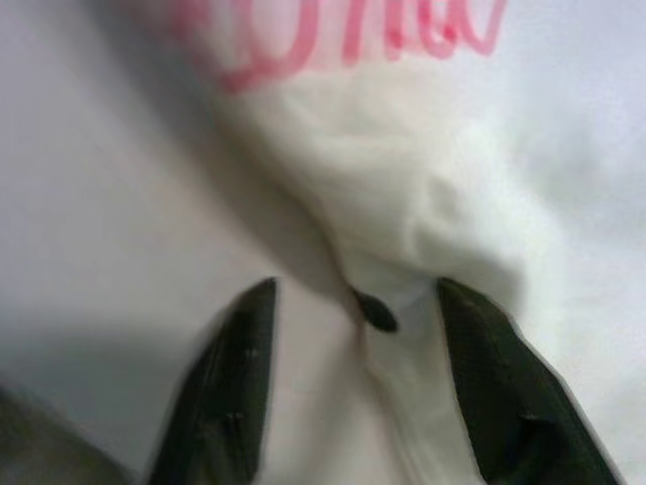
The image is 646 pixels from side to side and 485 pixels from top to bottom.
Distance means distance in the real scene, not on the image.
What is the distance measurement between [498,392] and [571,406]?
11 mm

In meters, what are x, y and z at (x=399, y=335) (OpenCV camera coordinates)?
(0.020, 0.025, 0.111)

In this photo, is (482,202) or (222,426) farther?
(482,202)

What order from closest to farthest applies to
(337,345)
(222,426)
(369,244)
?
1. (222,426)
2. (369,244)
3. (337,345)

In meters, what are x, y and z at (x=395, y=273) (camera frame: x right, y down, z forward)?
(0.017, 0.007, 0.098)

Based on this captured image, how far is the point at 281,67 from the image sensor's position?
0.227 feet

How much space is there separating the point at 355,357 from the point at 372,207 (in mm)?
68

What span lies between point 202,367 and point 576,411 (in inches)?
2.55

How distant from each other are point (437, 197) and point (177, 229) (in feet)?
0.205

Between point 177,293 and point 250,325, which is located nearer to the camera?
point 250,325

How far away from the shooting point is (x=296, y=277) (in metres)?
0.119

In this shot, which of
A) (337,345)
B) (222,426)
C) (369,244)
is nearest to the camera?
(222,426)

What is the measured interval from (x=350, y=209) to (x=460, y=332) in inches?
1.42

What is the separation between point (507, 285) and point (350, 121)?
0.063m

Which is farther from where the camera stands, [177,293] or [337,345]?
[337,345]

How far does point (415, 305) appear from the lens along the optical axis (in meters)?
0.104

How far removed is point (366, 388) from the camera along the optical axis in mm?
140

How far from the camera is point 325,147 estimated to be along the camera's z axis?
7.6 cm

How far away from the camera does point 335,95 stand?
0.076m

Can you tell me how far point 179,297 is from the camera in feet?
0.349

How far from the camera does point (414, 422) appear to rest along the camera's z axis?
0.126 meters

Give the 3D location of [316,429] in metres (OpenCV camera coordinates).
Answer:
(-0.002, 0.062, 0.136)

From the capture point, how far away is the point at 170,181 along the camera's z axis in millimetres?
98
